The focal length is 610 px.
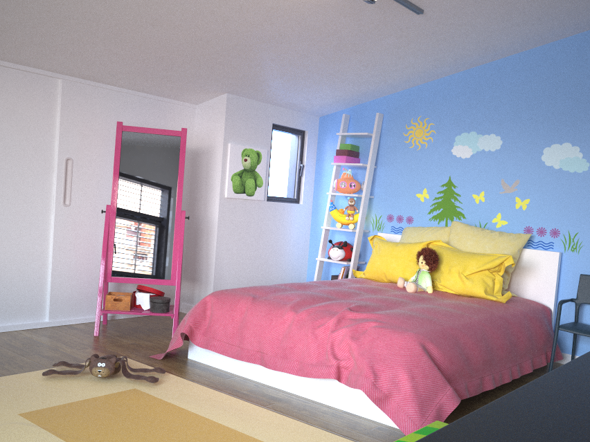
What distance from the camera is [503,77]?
15.5ft

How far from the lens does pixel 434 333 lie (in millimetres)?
3038

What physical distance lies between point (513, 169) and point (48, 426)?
364cm

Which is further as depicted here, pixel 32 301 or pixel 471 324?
pixel 32 301

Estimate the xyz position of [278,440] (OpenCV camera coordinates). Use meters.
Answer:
(-0.07, 0.93, 2.56)

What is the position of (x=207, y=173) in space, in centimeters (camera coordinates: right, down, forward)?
(-72, -39, 510)

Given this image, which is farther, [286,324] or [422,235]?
[422,235]

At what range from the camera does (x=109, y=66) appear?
4230 mm

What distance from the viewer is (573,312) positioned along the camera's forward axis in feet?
14.2

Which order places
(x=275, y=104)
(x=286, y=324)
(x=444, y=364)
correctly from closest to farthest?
(x=444, y=364) → (x=286, y=324) → (x=275, y=104)

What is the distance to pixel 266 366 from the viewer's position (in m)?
3.25

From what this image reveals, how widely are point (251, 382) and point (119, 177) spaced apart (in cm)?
187

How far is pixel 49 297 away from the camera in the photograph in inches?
171

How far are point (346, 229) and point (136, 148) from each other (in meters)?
1.89

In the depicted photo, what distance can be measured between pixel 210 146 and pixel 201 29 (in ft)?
4.65

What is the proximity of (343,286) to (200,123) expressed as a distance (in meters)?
1.94

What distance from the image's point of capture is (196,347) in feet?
12.3

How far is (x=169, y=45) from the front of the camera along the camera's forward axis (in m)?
3.97

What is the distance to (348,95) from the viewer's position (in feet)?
17.4

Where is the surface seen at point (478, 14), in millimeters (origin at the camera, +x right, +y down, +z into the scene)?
(1171, -1318, 3923)

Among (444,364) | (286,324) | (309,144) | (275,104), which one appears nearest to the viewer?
(444,364)

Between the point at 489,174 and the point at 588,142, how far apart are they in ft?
2.49

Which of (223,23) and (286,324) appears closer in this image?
(286,324)
